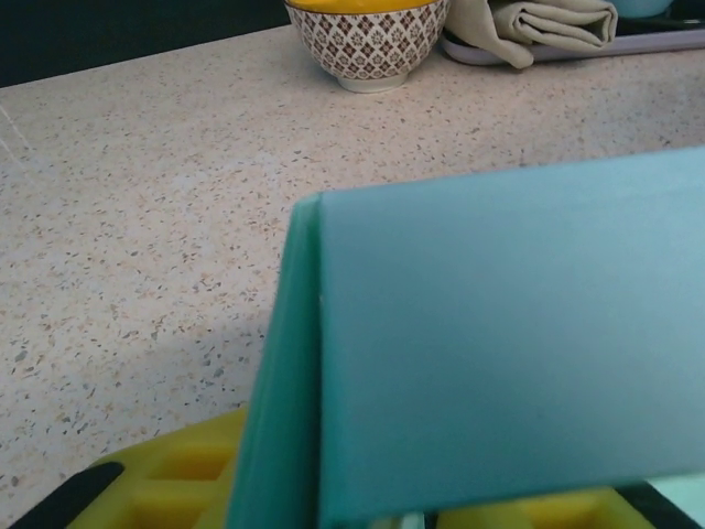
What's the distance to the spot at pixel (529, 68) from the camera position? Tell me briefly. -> Close to 0.315 m.
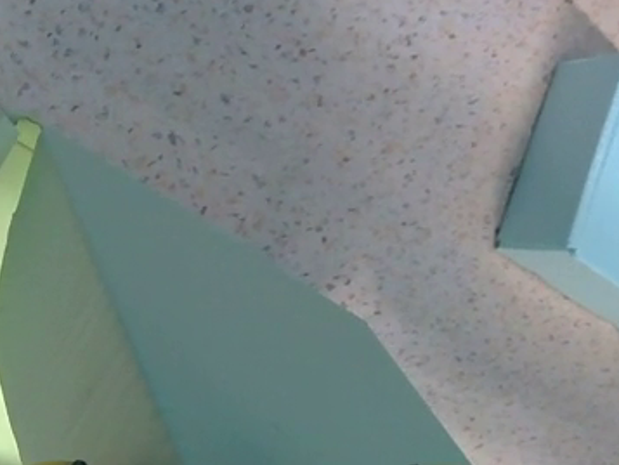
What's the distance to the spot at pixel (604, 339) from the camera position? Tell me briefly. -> Close to 0.435 m.
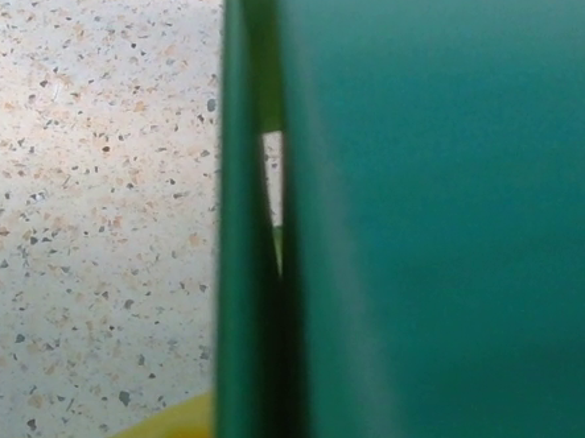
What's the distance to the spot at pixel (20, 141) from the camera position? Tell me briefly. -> Close to 0.184 m.
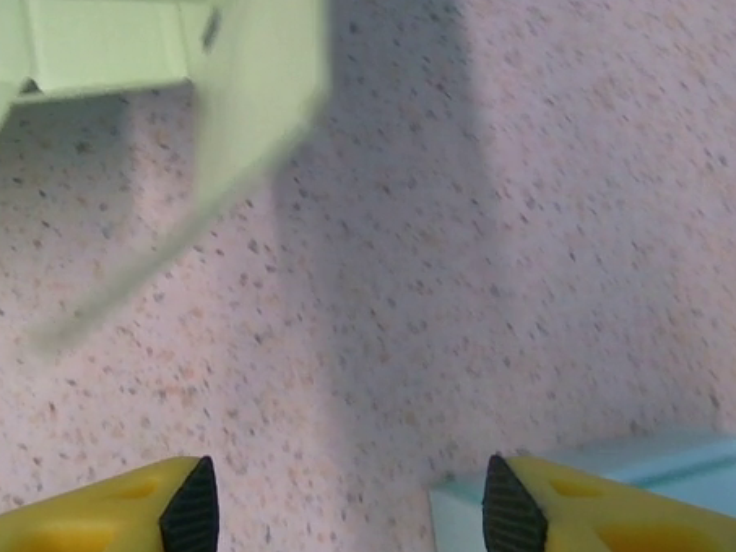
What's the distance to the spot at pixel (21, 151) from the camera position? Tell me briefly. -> Close to 0.198 m.
